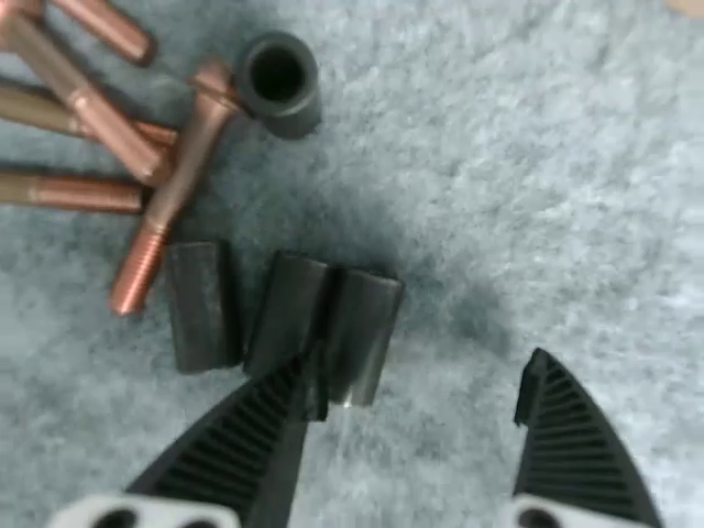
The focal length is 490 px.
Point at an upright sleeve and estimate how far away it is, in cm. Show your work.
Pixel: (292, 110)
Endpoints: (235, 89), (318, 81)
Span in pixels = √((318 − 235)² + (89 − 81)²) = 83 px
Actual span ≈ 1.8 cm
Distance = focal length × actual span / span in pixels = 490 × 1.8 / 83 = 10.6 cm
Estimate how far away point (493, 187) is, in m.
0.133
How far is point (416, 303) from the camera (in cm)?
13.6
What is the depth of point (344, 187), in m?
0.137
